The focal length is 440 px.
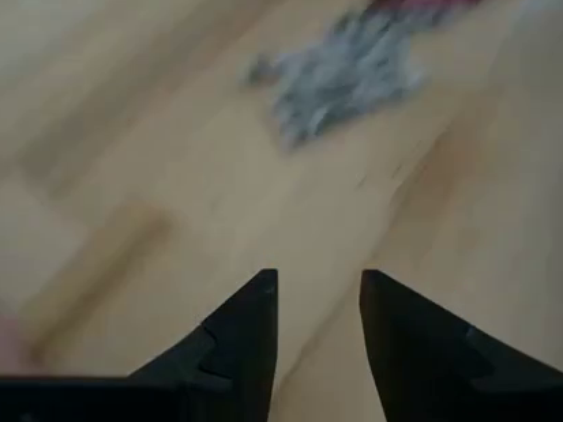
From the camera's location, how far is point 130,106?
7.55 inches

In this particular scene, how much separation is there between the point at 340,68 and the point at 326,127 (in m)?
0.033

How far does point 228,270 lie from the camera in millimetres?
180

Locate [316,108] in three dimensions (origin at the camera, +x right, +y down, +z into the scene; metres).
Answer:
(0.017, -0.049, 0.209)

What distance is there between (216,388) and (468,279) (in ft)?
0.615

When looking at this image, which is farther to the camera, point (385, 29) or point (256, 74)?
point (385, 29)

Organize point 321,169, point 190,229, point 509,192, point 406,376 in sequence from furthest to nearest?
point 509,192
point 321,169
point 190,229
point 406,376

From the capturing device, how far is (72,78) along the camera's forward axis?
189mm

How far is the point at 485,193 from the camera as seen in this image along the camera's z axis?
0.227 metres

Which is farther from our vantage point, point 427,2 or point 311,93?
point 427,2

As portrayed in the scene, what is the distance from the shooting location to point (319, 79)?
21.5cm

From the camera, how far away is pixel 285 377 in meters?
0.172

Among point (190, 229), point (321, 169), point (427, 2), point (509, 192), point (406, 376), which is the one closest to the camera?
point (406, 376)

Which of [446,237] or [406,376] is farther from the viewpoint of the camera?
[446,237]

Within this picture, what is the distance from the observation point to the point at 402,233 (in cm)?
20.7

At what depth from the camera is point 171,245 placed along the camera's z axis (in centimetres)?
17.7

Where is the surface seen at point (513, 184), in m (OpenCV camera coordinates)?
(0.124, -0.014, 0.234)

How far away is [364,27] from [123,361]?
198mm

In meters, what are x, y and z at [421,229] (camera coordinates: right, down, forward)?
(0.067, 0.009, 0.210)

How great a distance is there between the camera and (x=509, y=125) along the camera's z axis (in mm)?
247

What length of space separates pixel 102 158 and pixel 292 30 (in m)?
0.117

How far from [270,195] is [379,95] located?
0.260 feet

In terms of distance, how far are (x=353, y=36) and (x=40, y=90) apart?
0.498 feet
